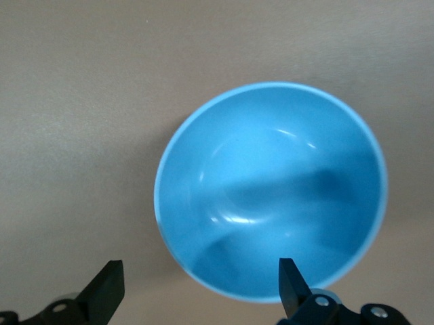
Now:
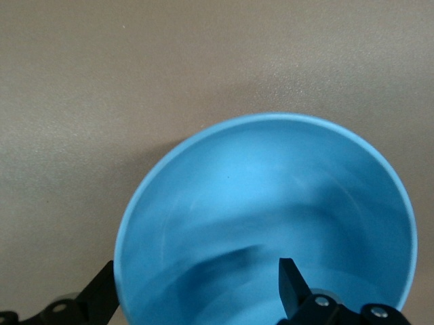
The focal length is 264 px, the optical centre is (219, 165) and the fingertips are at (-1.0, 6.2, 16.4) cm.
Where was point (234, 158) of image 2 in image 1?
[241, 125]
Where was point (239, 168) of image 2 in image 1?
[245, 131]
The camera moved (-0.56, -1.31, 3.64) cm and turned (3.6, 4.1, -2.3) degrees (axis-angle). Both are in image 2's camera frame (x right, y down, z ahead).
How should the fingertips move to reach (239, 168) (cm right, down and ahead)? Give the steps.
Same point in image 1: (245, 131)
Lens distortion: small
Without the rotation = (245, 131) rotated by (-3.6, -4.1, 2.3) degrees = (227, 149)
Disparity in y = 149 − 168 = -19 px
Pixels from centre = 149 − 165 = -16 px
Depth = (focal length × move down − pixels from centre × move ahead) ÷ disparity = (264 × (-1.31) − (-16) × 3.64) ÷ (-19) = (-345.84 − (-58.24)) ÷ (-19) = -287.6 ÷ (-19) = 15.1 cm
Right of the camera = (x − centre x) × depth ÷ focal length = (239 − 219) × 15.1 ÷ 264 = 1.1 cm
Down from the camera = (y − centre y) × depth ÷ focal length = (168 − 165) × 15.1 ÷ 264 = 0.2 cm
From the fingertips = (right, down, depth) − fingertips = (1.1, 0.2, 15.1) − (-1.0, 6.2, 16.4) = (2.1, -6.0, -1.3) cm
Would closing now pinch that exact spot? no
